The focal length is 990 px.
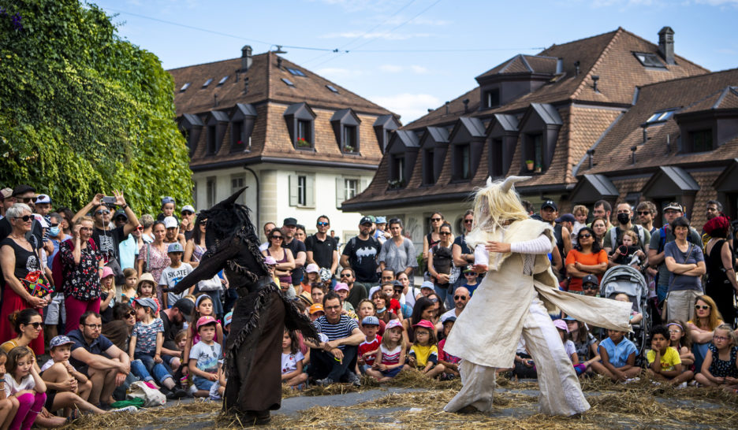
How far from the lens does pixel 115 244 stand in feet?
44.6

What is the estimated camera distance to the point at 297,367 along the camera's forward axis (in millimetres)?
12086

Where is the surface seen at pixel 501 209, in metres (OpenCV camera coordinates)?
(1.20, -0.05, 8.97)

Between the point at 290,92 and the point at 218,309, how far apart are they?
126ft

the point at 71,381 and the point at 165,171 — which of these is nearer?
the point at 71,381

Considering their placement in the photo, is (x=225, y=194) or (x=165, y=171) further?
(x=225, y=194)

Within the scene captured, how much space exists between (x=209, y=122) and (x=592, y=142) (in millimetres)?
22953

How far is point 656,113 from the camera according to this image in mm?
35281

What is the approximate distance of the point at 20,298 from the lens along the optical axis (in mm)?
10719

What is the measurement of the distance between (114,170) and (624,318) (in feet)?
55.3

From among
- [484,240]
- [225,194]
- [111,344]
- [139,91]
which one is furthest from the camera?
[225,194]

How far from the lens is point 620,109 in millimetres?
37094

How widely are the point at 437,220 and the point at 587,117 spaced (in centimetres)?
2201

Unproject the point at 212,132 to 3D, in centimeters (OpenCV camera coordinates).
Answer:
(-824, -434, 5203)

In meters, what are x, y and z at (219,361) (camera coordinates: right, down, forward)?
(-1.77, 1.75, 11.73)

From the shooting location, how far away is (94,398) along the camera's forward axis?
407 inches

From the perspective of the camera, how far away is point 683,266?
41.6 feet

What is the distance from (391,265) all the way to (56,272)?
5715 millimetres

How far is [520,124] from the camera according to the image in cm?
3700

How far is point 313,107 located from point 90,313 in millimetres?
40685

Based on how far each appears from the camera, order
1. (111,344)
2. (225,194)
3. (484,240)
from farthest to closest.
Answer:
(225,194), (111,344), (484,240)

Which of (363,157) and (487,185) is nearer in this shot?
(487,185)

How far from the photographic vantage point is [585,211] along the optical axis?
15320 millimetres
